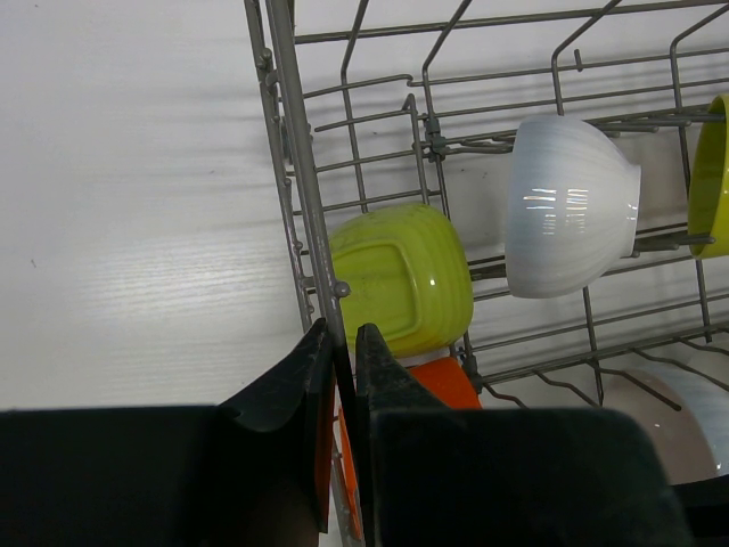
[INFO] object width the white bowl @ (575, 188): 7.0 centimeters
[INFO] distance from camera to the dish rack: 12.8 centimeters
